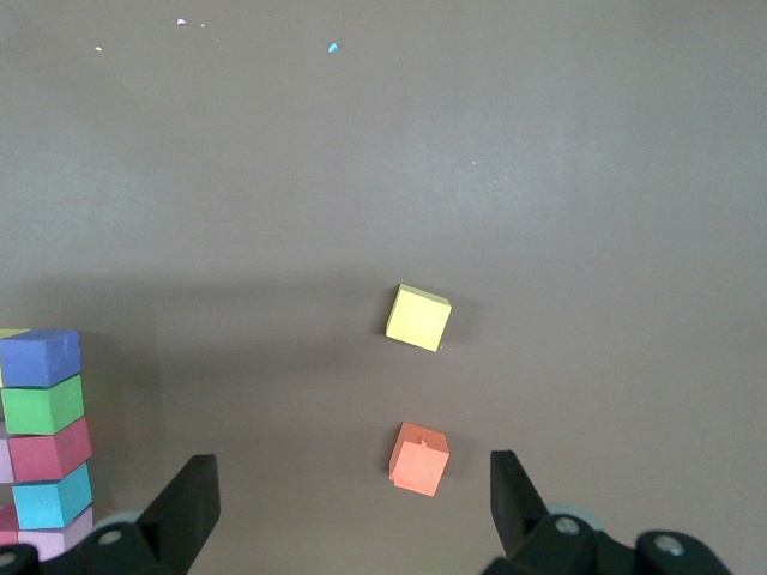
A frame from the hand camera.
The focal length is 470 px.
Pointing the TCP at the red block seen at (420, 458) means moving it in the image down.
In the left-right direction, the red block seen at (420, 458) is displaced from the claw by 2 inches right.
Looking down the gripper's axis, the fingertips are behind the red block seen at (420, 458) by 15 inches.
